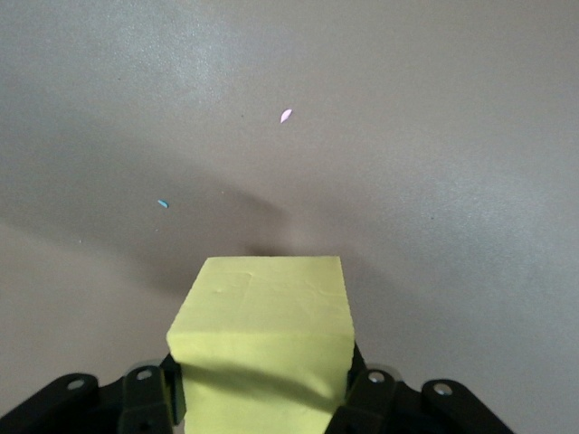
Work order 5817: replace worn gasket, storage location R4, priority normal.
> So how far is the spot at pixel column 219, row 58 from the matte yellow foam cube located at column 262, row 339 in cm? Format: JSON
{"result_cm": 15.7}
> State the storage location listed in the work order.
The storage location is R4.
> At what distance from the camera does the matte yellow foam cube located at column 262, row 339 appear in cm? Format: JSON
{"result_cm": 11.3}
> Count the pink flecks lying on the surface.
One
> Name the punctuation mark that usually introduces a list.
A colon
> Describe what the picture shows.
A black gripper holds a pale yellow block above a plain grey surface with a small pink fleck and a small blue fleck on it.
